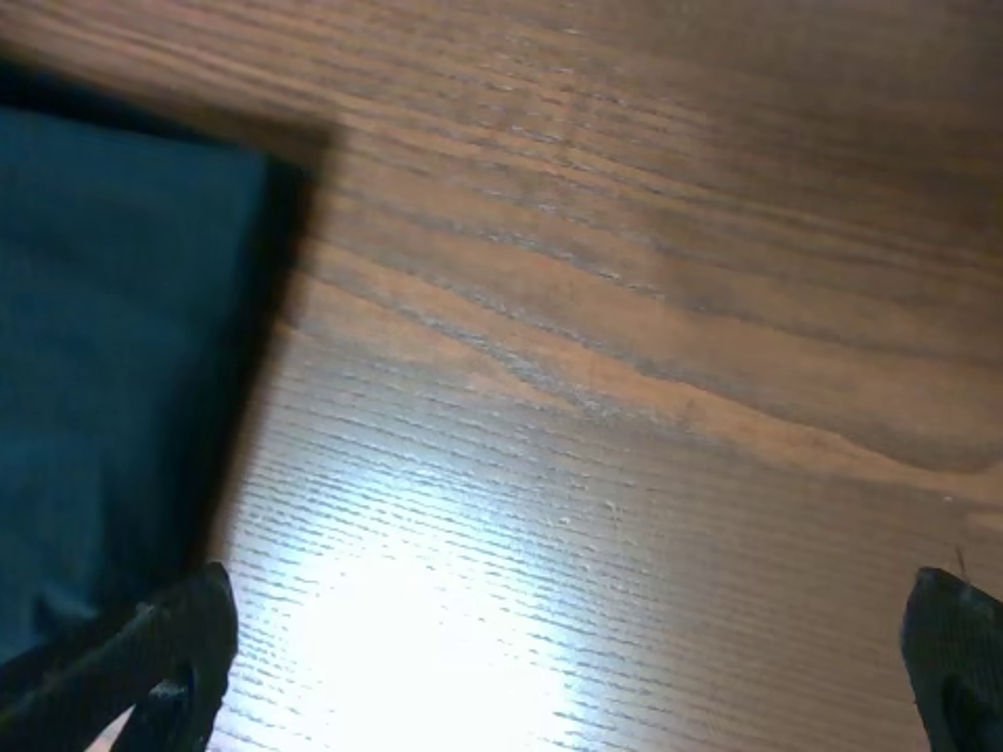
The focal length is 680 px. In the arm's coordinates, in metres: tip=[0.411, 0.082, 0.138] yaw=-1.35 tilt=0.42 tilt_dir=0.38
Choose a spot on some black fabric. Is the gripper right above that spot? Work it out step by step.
Black fabric: pixel (101, 226)
Where the gripper would land: (597, 466)
Gap right in the image ≈ -0.177 m
Gap up in the image ≈ 0.085 m
Image right, in the arm's axes = (cos(yaw), sin(yaw)) = (cos(-1.35), sin(-1.35)) = (0.219, -0.976)
Image up, in the arm's axes = (-sin(yaw), cos(yaw)) = (0.976, 0.219)
Move = gap right × image right + gap up × image up = -0.177 × (0.219, -0.976) + 0.085 × (0.976, 0.219) = (0.044, 0.191) m
Target = tip + move = (0.411, 0.082) + (0.044, 0.191) = (0.455, 0.273) m
Distance to move = √(0.044² + 0.191²) = 0.196 m
Lined up (within 0.02 m)? 0.196 ≥ 0.02, so no
